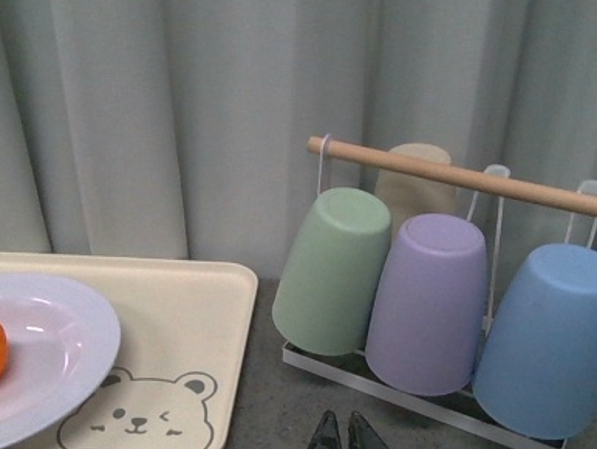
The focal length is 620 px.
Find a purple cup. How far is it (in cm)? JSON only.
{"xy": [424, 329], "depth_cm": 39.2}
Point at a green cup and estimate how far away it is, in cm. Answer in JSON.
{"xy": [325, 296], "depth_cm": 42.7}
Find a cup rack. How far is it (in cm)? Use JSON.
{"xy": [455, 409], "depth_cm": 46.0}
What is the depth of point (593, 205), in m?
0.398
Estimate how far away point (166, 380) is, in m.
0.508
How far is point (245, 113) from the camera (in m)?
0.550
